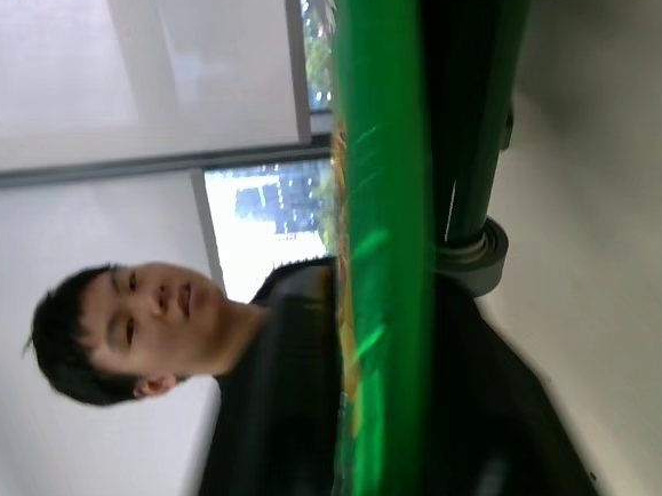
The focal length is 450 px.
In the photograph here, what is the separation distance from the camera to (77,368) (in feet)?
1.829

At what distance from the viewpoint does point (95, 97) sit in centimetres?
84.2

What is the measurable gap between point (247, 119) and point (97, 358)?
0.526 metres

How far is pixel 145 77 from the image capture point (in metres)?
0.836

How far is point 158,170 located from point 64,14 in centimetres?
31.6

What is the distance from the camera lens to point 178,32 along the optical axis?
809mm

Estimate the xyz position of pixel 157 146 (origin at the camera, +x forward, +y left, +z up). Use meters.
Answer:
(0.889, 0.345, 0.202)

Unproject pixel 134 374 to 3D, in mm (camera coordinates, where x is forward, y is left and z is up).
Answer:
(577, 253, -163)

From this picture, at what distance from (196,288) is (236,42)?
0.482 m

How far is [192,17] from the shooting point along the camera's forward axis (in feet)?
2.622

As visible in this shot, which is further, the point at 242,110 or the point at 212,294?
the point at 242,110

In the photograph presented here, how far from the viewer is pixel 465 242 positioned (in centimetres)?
9.9

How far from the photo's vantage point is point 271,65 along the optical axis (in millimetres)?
844

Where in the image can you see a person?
(252,401)

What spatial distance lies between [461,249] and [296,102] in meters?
0.831

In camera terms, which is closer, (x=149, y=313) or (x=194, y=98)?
(x=149, y=313)

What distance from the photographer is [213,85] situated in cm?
85.1

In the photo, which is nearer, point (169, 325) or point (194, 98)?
point (169, 325)
